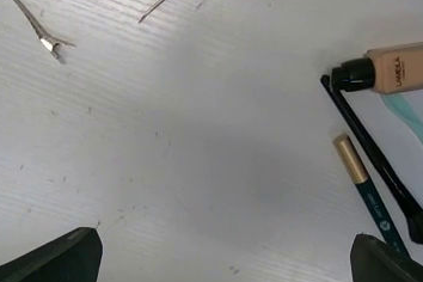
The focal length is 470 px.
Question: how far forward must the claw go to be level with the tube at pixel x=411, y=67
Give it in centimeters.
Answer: 19.6 centimeters

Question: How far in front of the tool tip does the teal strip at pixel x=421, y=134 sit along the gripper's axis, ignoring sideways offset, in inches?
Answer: 7.6 inches

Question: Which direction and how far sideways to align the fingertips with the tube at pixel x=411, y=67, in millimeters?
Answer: Right: 125 millimeters

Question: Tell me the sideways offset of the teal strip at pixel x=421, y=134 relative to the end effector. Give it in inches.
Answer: Right: 5.9 inches

